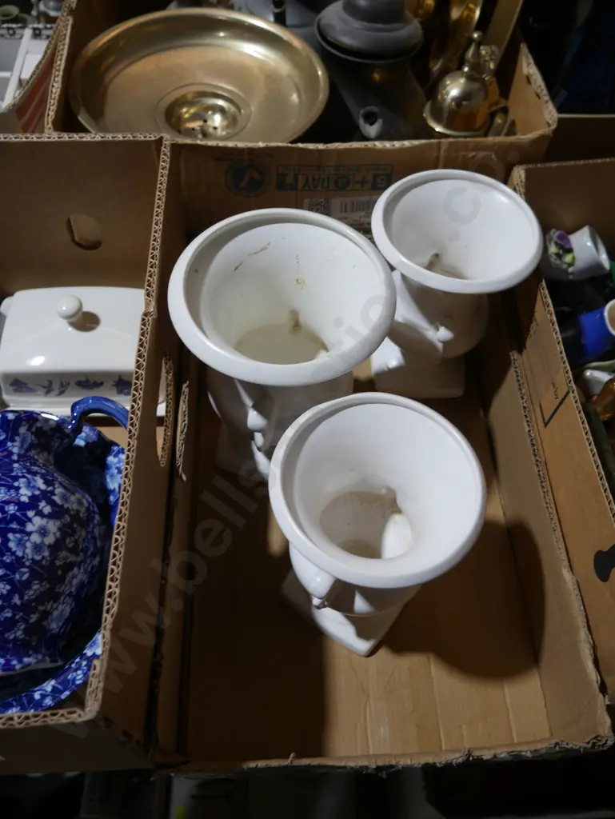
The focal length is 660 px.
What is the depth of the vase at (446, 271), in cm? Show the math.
Opposite edges: (456, 170), (456, 397)
Actual size ~ 20.1 cm
Size in pixels = 397 - 170 = 227 px
Distance = focal length * actual size / size in pixels = 660 * 20.1 / 227 = 58.4 cm
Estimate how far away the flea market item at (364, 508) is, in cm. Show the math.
Opposite edges: (452, 424), (285, 594)
Actual size ~ 16.9 cm
Size in pixels = sqrt((452 - 285)**2 + (594 - 424)**2) = 238 px
Distance = focal length * actual size / size in pixels = 660 * 16.9 / 238 = 46.9 cm
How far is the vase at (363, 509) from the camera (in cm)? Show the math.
Opposite edges: (368, 393), (368, 655)
Actual size ~ 18.6 cm
Size in pixels = 655 - 393 = 262 px
Distance = focal length * actual size / size in pixels = 660 * 18.6 / 262 = 46.9 cm
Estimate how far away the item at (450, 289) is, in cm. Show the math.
Opposite edges: (456, 169), (456, 397)
Actual size ~ 20.2 cm
Size in pixels = 397 - 169 = 228 px
Distance = focal length * actual size / size in pixels = 660 * 20.2 / 228 = 58.5 cm
